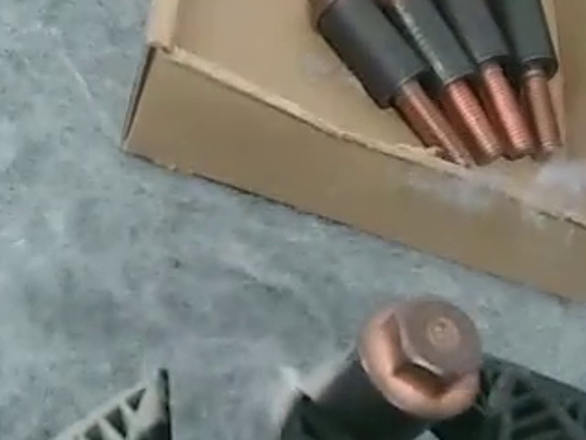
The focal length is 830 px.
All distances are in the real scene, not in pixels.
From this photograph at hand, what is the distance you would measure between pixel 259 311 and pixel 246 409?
0.029 m

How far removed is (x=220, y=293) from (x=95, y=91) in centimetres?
7.3

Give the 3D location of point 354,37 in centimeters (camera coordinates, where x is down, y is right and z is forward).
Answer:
(-6.1, 2.0, 29.1)

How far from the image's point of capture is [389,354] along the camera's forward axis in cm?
14.3

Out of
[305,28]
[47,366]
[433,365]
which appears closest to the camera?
[433,365]

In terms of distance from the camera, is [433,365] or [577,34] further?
[577,34]

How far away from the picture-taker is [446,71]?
0.290 metres

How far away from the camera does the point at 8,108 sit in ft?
0.787

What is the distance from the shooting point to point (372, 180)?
24.4cm

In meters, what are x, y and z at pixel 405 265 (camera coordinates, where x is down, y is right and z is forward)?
(0.014, 0.035, 0.260)

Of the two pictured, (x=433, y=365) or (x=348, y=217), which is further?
(x=348, y=217)

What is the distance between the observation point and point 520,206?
24.7cm

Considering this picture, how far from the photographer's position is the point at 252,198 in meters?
0.250

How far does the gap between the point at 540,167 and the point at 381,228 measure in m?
0.071

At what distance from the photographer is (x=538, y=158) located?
0.298m

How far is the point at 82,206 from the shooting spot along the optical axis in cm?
23.1

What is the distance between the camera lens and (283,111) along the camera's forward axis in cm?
22.6

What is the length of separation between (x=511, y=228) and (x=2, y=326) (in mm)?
149

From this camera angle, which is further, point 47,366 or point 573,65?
point 573,65

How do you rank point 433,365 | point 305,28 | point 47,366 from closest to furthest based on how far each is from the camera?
point 433,365
point 47,366
point 305,28

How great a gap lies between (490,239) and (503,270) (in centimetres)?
1.6

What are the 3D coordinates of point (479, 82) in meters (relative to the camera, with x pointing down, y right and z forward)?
(-0.047, 0.064, 0.295)

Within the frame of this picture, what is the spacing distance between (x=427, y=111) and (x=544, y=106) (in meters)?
0.044
